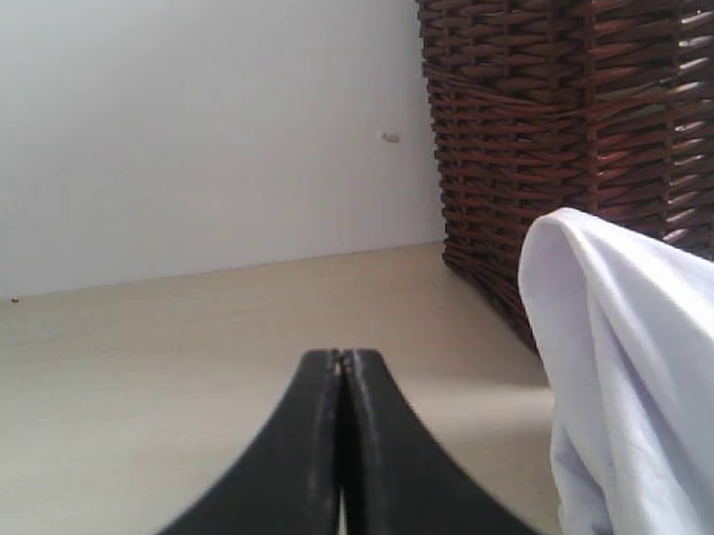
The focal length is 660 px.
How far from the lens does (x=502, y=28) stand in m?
0.432

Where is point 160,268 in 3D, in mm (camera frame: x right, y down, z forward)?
(-209, 1, 701)

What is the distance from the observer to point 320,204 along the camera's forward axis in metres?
0.693

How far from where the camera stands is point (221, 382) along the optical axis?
52.1 cm

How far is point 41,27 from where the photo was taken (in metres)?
0.584

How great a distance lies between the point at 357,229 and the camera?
2.330 ft

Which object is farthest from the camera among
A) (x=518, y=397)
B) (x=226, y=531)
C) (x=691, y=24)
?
(x=518, y=397)

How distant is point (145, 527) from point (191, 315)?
0.253 m

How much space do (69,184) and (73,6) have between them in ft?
0.562

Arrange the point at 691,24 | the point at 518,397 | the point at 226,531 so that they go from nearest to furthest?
the point at 226,531 → the point at 691,24 → the point at 518,397

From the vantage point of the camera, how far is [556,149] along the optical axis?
41.7 centimetres

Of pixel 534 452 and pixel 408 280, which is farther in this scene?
pixel 408 280

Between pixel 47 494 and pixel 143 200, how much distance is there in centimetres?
31.8

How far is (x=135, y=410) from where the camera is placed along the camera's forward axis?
49.9 centimetres

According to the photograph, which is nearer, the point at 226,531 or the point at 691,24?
the point at 226,531

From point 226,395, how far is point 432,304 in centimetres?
20.0

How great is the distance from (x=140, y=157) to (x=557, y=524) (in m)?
0.490

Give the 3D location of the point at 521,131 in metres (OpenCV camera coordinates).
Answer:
(0.111, -0.092, 0.447)

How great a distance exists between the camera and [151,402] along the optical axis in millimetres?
507

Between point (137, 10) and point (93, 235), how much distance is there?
0.760 feet

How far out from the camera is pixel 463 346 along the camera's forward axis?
0.533 m

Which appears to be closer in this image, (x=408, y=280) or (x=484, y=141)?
(x=484, y=141)

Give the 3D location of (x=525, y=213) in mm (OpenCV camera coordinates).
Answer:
(120, -39, 476)
